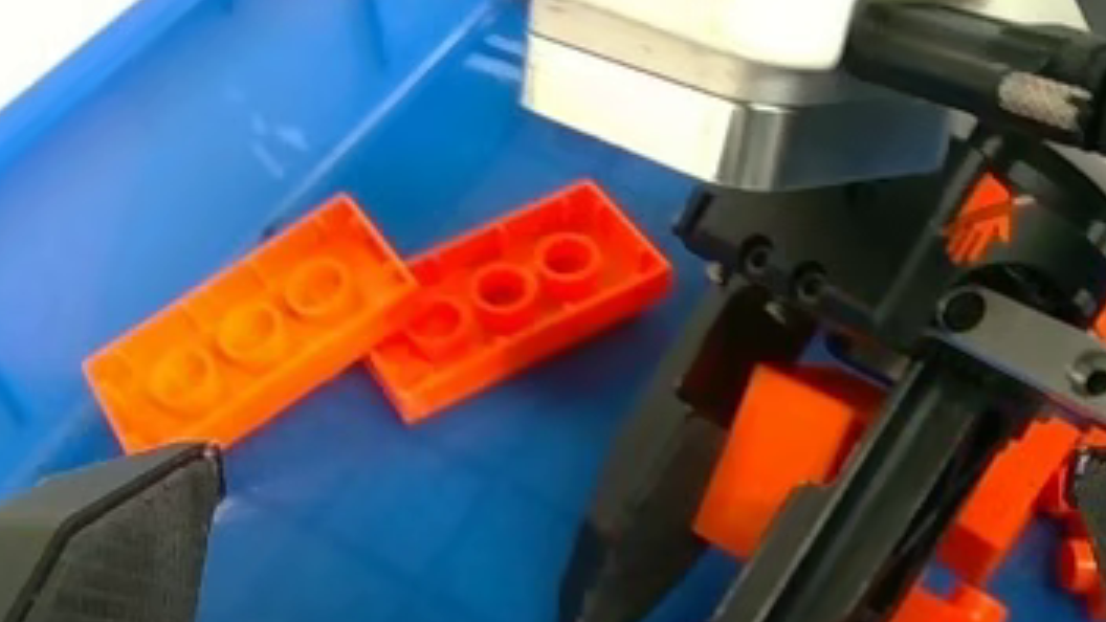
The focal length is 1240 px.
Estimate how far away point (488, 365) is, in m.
0.24
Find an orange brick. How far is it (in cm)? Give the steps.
Location: (208, 369)
Opposite edges: (113, 431), (389, 250)
Span in the image = sqrt((389 - 113)^2 + (431 - 250)^2) = 330 px
Real span: about 6.2 cm
Depth = focal length * real span / span in the image = 1240 * 6.2 / 330 = 23.3 cm
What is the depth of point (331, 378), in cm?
24.6
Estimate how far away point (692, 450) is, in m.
0.20
